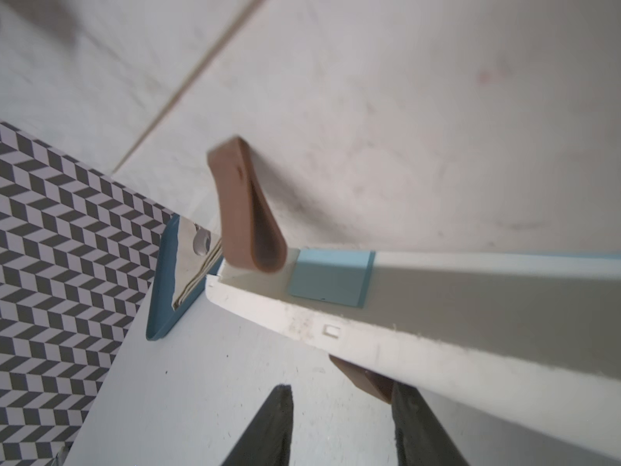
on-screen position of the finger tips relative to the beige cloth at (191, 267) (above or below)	below
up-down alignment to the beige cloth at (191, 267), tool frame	11.3 cm down
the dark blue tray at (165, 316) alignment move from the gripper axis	24.5 cm to the left, 18.0 cm down
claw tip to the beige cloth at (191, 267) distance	34.8 cm
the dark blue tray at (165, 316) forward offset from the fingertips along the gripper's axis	24.1 cm
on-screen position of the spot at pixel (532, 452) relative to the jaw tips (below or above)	below
